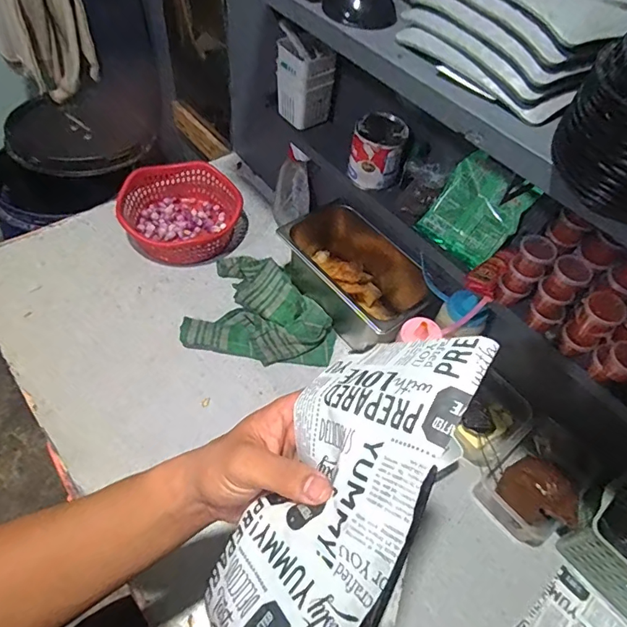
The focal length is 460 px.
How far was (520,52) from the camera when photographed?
1.093 feet

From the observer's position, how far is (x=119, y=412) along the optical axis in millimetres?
719

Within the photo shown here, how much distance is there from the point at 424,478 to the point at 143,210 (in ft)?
2.855

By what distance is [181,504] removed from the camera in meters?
0.351

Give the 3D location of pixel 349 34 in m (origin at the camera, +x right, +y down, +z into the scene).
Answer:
(0.032, -0.246, 0.408)

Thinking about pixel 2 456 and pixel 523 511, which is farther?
pixel 2 456

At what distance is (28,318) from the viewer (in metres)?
0.801

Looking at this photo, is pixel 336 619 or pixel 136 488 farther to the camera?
pixel 136 488

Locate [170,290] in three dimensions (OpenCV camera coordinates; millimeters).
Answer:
(-264, -42, 856)

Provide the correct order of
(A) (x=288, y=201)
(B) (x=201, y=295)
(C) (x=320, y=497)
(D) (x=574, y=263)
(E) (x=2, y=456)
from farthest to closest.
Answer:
1. (E) (x=2, y=456)
2. (A) (x=288, y=201)
3. (B) (x=201, y=295)
4. (D) (x=574, y=263)
5. (C) (x=320, y=497)

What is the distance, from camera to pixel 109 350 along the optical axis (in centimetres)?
77.6

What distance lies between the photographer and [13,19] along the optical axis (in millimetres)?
1143

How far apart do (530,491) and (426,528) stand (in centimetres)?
15.5

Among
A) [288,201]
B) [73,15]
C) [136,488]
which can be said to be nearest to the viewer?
[136,488]

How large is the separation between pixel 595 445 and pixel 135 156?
1.186 meters

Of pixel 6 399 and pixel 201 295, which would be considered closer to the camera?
pixel 201 295

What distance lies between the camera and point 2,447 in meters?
1.580

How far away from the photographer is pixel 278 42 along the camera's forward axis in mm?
688

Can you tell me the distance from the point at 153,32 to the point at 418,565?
135.6cm

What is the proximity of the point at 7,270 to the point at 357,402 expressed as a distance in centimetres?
81.5

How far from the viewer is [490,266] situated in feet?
1.951

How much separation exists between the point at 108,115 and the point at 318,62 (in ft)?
2.888

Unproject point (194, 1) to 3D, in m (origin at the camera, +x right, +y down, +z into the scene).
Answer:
(-0.336, -0.881, 1.306)
